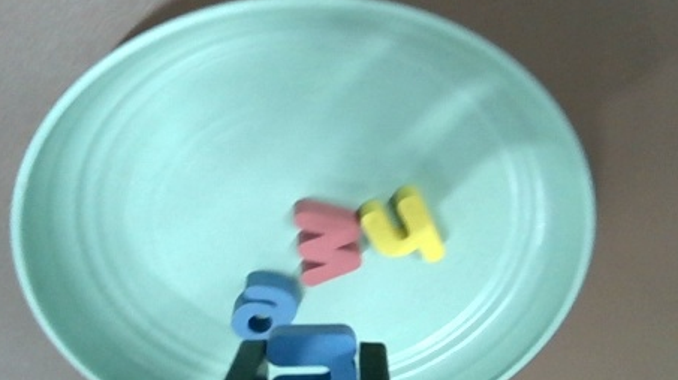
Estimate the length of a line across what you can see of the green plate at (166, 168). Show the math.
Real size ≈ 18.7 cm
Edge pixels: (12, 205), (593, 202)
Apparent size = √((593 − 12)² + (205 − 202)²) = 581 px
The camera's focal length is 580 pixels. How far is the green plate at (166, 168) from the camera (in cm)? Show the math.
Distance from the camera = focal length × real size ÷ apparent size = 580 × 18.7 ÷ 581 = 18.7 cm
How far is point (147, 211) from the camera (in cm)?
21.4
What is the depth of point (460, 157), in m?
0.209
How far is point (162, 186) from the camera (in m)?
0.209
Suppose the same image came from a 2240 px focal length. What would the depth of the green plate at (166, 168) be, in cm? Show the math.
Distance from the camera = focal length × real size ÷ apparent size = 2240 × 18.7 ÷ 581 = 72.1 cm
